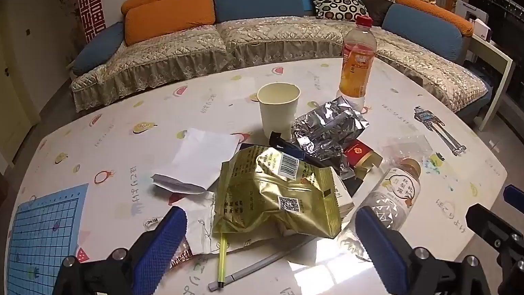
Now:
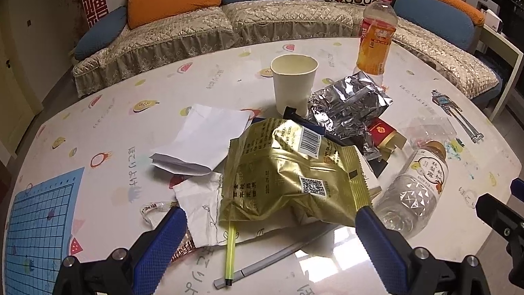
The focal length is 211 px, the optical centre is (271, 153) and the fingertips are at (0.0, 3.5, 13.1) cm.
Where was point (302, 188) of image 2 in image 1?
[279, 205]
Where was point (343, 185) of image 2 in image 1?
[316, 202]
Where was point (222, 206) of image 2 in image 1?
[214, 220]
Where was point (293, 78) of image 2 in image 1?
[277, 106]
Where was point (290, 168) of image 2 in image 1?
[270, 189]
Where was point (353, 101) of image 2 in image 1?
[332, 125]
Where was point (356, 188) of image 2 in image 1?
[329, 204]
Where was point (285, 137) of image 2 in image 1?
[267, 162]
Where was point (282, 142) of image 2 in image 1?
[264, 167]
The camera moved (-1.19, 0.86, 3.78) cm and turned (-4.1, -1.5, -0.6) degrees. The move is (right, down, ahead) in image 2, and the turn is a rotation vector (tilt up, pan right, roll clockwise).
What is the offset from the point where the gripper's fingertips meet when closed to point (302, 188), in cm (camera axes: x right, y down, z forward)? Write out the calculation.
Match in image 1: (279, 205)
Lens distortion: small
Without the rotation = (279, 205) rotated by (4.1, 1.5, 0.6) degrees = (284, 189)
Shift in x = 284 - 302 = -18 px
Pixels from centre = 284 - 271 = 13 px
Depth = (focal length * move right - pixels from centre * move ahead) / shift = (211 * (-1.19) - 13 * 3.78) / (-18) = (-251.09 - 49.14) / (-18) = -300.23 / (-18) = 16.7 cm
Right of the camera = (x - centre x) * depth / focal length = (302 - 271) * 16.7 / 211 = 2.5 cm
Down from the camera = (y - centre y) * depth / focal length = (188 - 153) * 16.7 / 211 = 2.8 cm
Offset = (right, down, depth) - fingertips = (2.5, 2.8, 16.7) - (0.0, 3.5, 13.1) = (2.5, -0.7, 3.6) cm
Between the fingers? no
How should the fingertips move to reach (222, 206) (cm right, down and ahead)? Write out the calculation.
Match in image 1: (214, 220)
Lens distortion: small
Without the rotation = (214, 220) rotated by (4.1, 1.5, 0.6) degrees = (220, 203)
Shift in y = 203 - 206 = -3 px, too small to triangulate
Depth by eye ~ 20.8 cm
Right of the camera ~ -5.1 cm
Down from the camera ~ 5.4 cm
Offset = (right, down, depth) - fingertips = (-5.1, 5.4, 20.8) - (0.0, 3.5, 13.1) = (-5.1, 1.9, 7.7) cm
Between the fingers? no
